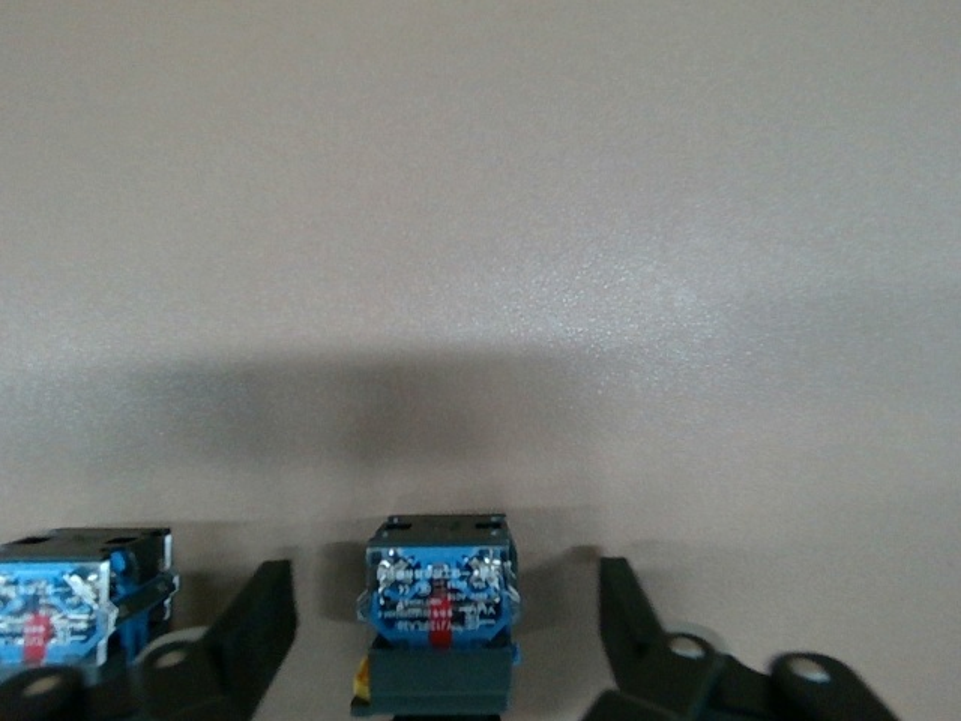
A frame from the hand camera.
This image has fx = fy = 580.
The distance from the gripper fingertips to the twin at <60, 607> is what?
The twin at <60, 607> lies roughly 94 mm from the fingertips.

